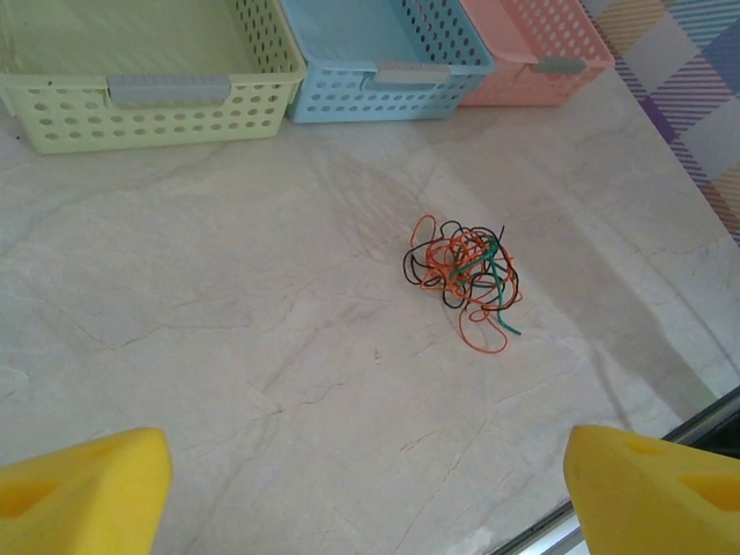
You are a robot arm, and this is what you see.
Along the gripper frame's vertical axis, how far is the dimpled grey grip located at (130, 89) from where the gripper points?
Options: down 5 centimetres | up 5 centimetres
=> up 5 centimetres
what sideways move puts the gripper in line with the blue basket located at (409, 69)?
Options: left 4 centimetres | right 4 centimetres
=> right 4 centimetres
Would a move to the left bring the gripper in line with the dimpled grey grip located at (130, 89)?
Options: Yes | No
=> Yes
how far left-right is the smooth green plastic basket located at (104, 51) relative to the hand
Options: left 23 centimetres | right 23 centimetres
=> left 23 centimetres
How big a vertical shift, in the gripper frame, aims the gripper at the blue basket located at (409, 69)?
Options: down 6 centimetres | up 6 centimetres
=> up 6 centimetres
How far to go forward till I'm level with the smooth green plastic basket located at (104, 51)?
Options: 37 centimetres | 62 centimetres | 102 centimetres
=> 37 centimetres
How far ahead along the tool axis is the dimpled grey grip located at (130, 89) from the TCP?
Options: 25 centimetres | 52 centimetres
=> 25 centimetres
